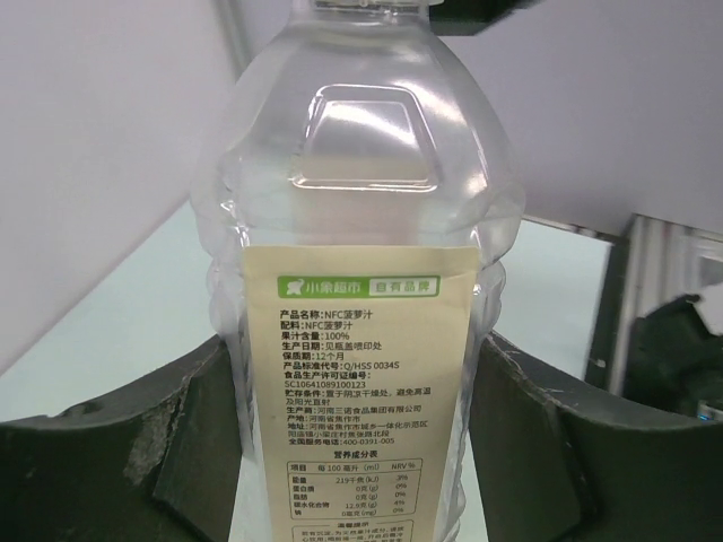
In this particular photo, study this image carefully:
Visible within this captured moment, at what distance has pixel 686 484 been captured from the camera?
0.167ft

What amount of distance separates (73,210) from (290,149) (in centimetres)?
66.2

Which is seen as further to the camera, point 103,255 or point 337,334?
point 103,255

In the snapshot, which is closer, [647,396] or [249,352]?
[249,352]

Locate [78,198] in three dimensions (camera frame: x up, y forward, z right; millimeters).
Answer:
(109, 623, -409)

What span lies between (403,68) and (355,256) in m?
0.048

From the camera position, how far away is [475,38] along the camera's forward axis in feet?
2.008

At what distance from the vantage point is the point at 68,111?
57.5cm

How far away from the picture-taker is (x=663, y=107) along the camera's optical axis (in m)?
0.568

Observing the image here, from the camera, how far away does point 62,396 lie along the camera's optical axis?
0.571 metres

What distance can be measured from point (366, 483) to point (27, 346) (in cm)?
69.2

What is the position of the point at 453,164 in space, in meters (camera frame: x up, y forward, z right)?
(0.027, 0.109, 0.022)

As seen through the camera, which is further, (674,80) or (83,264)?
(83,264)

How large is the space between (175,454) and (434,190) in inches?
3.11

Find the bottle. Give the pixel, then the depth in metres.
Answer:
(362, 225), 0.103 metres

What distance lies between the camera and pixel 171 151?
29.29 inches

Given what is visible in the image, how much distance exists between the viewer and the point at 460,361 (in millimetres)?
114

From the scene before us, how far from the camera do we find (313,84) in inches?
4.03
